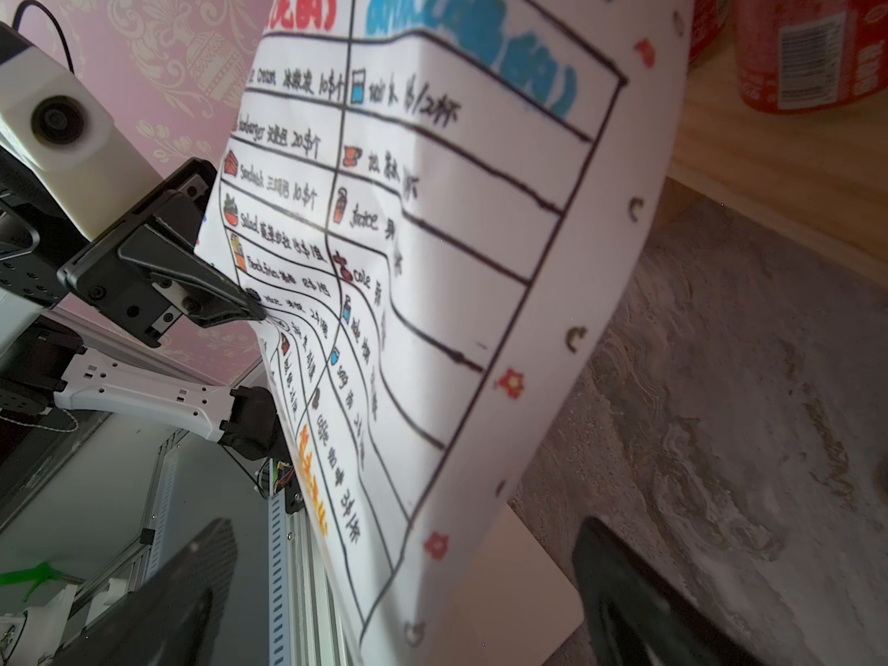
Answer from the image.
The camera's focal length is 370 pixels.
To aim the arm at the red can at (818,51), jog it 7in to the right and 4in up.
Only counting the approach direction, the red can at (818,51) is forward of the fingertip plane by 5in.
